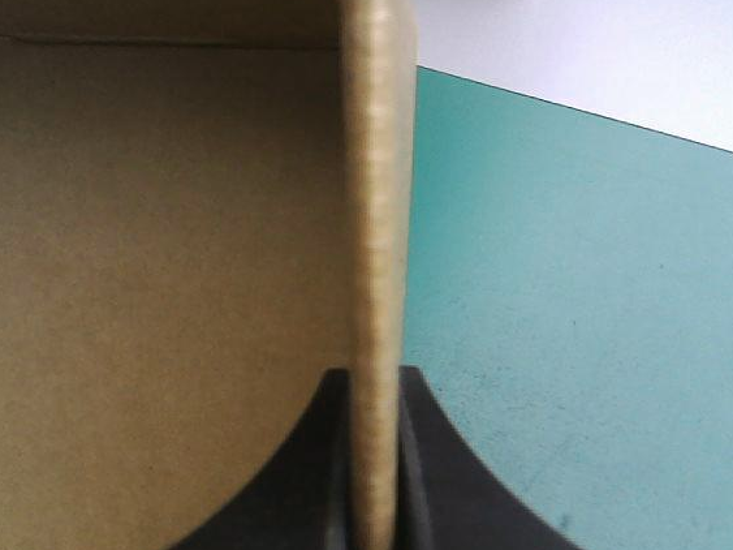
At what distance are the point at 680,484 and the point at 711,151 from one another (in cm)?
29.7

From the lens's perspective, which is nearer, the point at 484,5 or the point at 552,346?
the point at 552,346

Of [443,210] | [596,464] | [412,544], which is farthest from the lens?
[443,210]

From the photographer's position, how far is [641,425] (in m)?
0.46

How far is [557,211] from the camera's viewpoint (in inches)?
21.90

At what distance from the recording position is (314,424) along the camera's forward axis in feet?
0.32

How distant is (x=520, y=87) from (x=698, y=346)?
296 mm

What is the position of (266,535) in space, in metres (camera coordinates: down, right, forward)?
(0.027, -0.011, 0.070)

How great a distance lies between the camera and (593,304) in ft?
1.68

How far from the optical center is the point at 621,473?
0.45 m

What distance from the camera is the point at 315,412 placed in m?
0.10

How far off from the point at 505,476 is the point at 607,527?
2.75 inches

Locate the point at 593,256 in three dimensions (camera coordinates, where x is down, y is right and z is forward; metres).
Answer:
(-0.016, 0.187, 0.532)

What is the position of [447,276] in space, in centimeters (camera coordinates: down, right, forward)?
(0.2, 6.7, 53.6)

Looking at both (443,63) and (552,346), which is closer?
(552,346)

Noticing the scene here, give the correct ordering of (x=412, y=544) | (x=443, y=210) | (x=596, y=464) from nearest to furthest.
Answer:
1. (x=412, y=544)
2. (x=596, y=464)
3. (x=443, y=210)

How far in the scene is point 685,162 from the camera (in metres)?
0.57

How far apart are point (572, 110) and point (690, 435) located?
31.1 cm

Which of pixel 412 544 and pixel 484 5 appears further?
pixel 484 5

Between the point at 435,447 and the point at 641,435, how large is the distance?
420 mm

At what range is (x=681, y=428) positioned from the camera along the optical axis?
1.507 feet

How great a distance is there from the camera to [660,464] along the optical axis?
44.9 cm
